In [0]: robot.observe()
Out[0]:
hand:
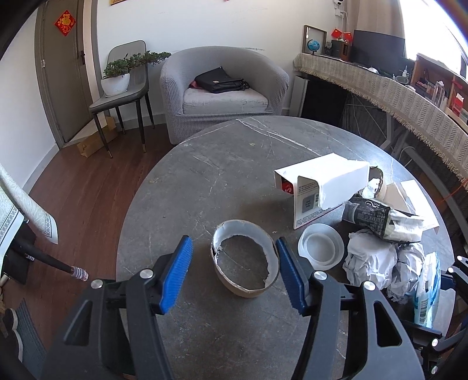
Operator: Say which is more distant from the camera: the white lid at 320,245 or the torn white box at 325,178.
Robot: the white lid
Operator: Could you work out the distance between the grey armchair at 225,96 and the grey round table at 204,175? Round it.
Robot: 0.88 m
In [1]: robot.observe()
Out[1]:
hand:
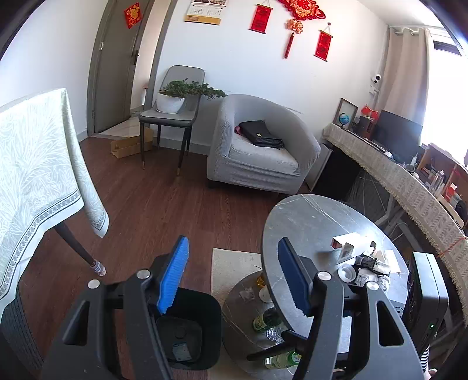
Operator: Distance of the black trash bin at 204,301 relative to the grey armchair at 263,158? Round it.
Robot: 0.90 m
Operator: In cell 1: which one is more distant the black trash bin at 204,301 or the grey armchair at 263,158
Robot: the grey armchair
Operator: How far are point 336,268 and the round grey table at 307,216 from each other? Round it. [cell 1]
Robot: 0.15 m
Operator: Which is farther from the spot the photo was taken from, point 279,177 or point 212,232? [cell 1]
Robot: point 279,177
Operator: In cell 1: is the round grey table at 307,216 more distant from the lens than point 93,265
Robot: nope
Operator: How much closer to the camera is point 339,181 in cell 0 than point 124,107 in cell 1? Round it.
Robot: 1.92 m
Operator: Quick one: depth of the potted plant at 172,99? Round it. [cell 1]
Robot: 1.11 m
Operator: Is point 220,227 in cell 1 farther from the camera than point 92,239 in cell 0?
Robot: yep
